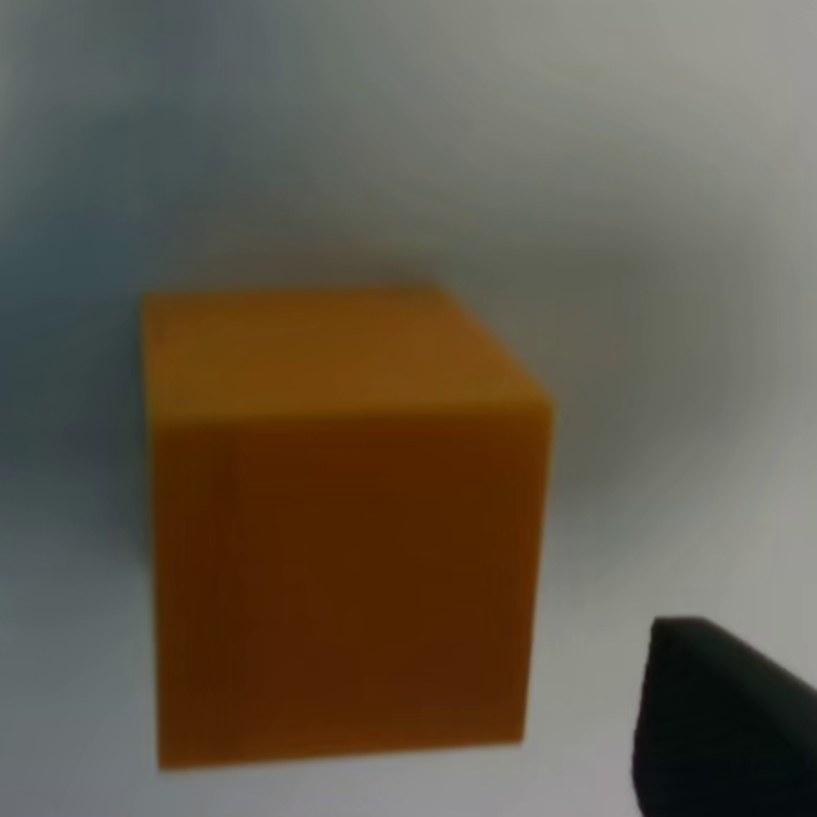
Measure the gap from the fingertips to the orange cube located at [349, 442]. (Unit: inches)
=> 1.2 inches.
